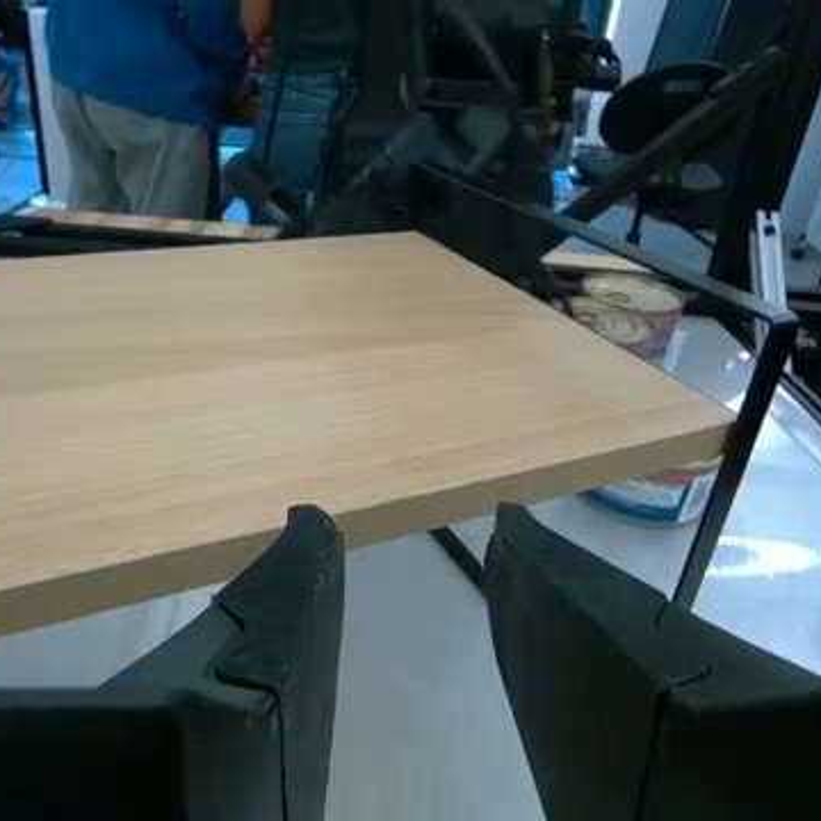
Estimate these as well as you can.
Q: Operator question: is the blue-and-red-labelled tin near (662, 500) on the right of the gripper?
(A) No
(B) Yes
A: (B)
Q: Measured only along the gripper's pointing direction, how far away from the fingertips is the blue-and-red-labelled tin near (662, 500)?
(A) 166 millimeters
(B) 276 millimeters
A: (B)
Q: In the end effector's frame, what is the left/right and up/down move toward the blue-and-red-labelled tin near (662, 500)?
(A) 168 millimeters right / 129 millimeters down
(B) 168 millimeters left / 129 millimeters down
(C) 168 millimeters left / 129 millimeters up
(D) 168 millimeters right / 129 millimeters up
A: (A)
